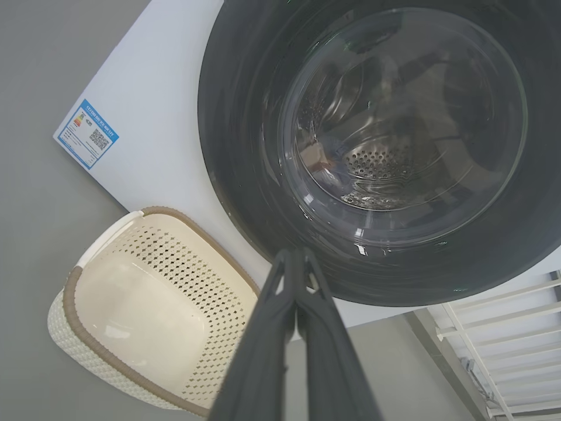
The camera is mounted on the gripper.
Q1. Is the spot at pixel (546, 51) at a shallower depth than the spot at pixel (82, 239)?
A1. Yep.

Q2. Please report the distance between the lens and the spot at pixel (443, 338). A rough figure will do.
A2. 144 cm.

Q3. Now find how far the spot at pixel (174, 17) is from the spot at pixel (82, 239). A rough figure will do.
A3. 36 cm.

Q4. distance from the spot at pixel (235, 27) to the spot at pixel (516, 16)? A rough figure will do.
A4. 27 cm.

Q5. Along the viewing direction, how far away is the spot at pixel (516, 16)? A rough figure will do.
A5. 23 cm.

